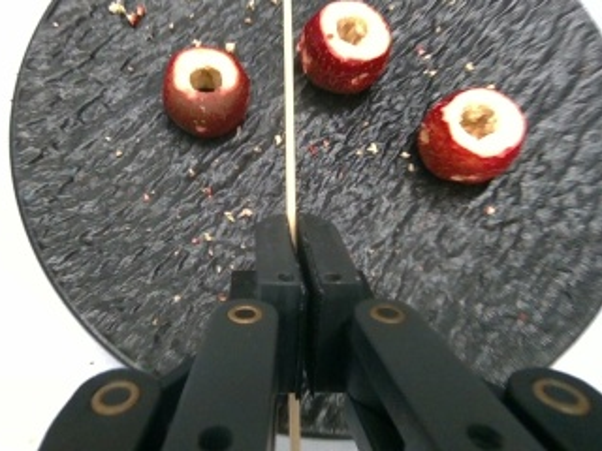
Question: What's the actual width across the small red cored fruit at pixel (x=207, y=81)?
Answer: 2.9 centimetres

